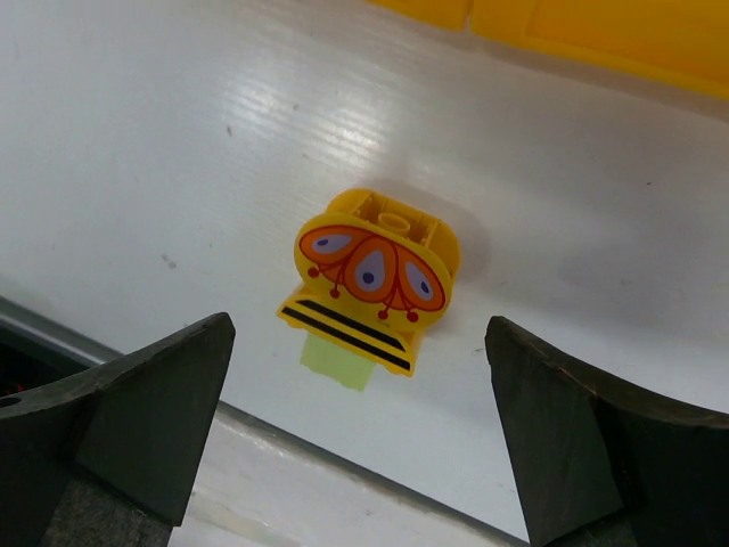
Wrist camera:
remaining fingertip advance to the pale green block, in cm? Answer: roughly 1.5 cm
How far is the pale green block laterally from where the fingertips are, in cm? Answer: left by 1.5 cm
